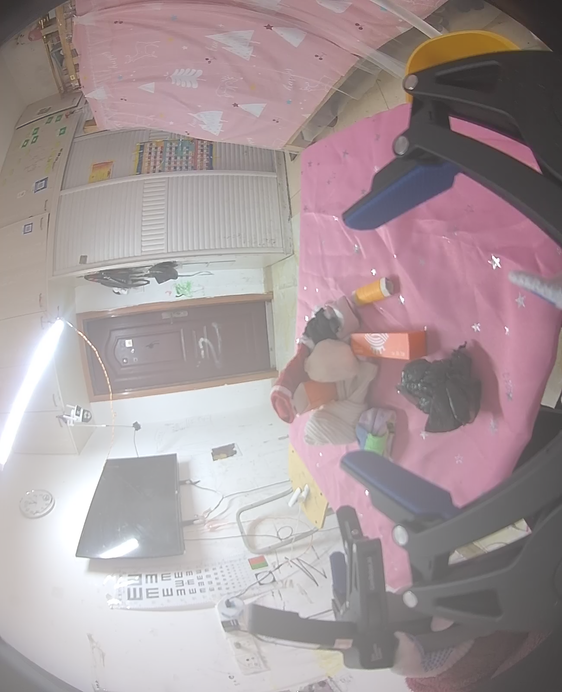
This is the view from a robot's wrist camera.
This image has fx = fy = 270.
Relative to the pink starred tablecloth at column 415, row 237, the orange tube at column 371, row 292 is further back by 6 centimetres.
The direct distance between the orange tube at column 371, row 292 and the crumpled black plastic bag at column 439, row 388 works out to 13 centimetres.
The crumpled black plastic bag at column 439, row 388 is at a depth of 16 centimetres.
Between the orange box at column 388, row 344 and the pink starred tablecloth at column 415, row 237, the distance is 10 centimetres.
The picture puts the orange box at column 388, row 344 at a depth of 23 centimetres.
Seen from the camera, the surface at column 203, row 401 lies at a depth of 261 centimetres.
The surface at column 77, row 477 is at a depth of 134 centimetres.
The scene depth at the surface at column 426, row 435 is 21 centimetres.
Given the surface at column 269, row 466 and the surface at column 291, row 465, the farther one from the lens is the surface at column 269, row 466.
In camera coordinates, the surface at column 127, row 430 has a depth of 219 centimetres.
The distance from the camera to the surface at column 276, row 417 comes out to 248 centimetres.
